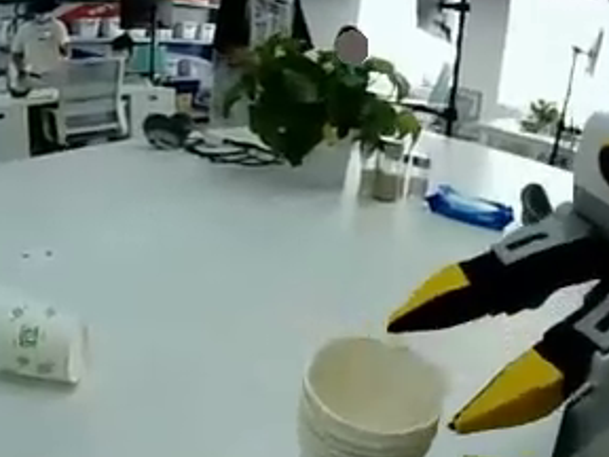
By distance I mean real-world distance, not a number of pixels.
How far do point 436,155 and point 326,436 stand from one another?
1.390 metres

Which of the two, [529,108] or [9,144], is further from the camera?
[529,108]

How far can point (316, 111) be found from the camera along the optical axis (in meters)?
0.837

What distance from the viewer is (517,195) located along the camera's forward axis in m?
1.108

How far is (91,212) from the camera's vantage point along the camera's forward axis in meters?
0.682

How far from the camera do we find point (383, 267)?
0.601 metres

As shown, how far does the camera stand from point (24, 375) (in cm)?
31.5

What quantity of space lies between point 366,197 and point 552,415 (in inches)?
24.08

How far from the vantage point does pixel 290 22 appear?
182.8 cm

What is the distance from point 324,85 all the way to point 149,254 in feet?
1.526

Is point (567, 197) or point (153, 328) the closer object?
point (153, 328)

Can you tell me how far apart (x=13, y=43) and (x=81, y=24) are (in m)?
1.611

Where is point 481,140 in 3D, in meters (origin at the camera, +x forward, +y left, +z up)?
(3.664, -1.549, 0.782)

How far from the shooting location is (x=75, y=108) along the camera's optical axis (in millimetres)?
2667

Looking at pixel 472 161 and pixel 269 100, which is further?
pixel 472 161

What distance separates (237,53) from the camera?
165.3 cm

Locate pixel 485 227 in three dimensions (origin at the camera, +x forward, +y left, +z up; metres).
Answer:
(0.814, -0.349, 0.006)
